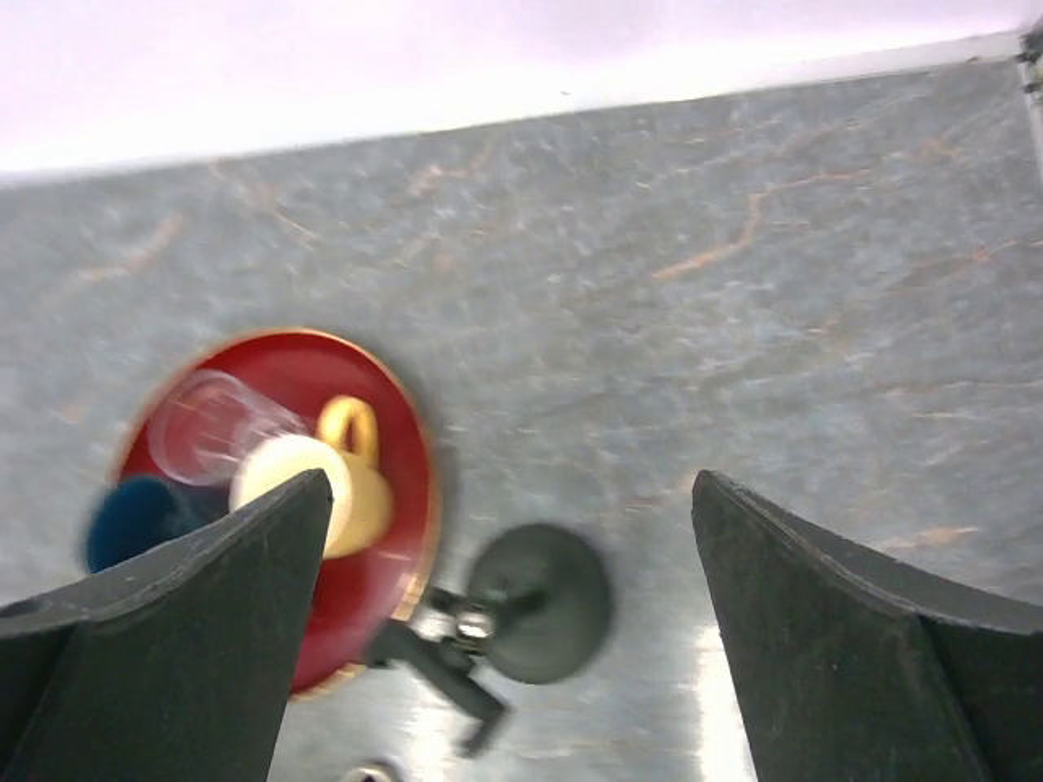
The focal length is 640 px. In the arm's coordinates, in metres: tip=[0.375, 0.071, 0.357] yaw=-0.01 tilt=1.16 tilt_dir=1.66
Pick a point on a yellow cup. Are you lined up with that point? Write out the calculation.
Yellow cup: at (343, 419)
Where the gripper would land if it went straight down: (620, 547)
Error right in the image ≈ -0.177 m
Error up in the image ≈ 0.084 m
Image right, in the arm's axes = (cos(yaw), sin(yaw)) = (cos(-0.01), sin(-0.01)) = (1.000, -0.010)
Image up, in the arm's axes = (-sin(yaw), cos(yaw)) = (0.010, 1.000)
Move = error right × image right + error up × image up = -0.177 × (1.000, -0.010) + 0.084 × (0.010, 1.000) = (-0.176, 0.086) m
New position = tip + move = (0.375, 0.071) + (-0.176, 0.086) = (0.199, 0.157) m
Distance to move = √((-0.176)² + 0.086²) = 0.196 m
Lined up (within 0.02 m)? 0.196 ≥ 0.02, so no
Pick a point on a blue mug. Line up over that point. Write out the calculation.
Blue mug: at (147, 512)
Where the gripper would land if it went straight down: (620, 547)
Error right in the image ≈ -0.354 m
Error up in the image ≈ 0.028 m
Image right, in the arm's axes = (cos(yaw), sin(yaw)) = (cos(-0.01), sin(-0.01)) = (1.000, -0.010)
Image up, in the arm's axes = (-sin(yaw), cos(yaw)) = (0.010, 1.000)
Move = error right × image right + error up × image up = -0.354 × (1.000, -0.010) + 0.028 × (0.010, 1.000) = (-0.354, 0.032) m
New position = tip + move = (0.375, 0.071) + (-0.354, 0.032) = (0.021, 0.103) m
Distance to move = √((-0.354)² + 0.032²) = 0.355 m
Already lined up (within 0.02 m)? 0.355 ≥ 0.02, so no
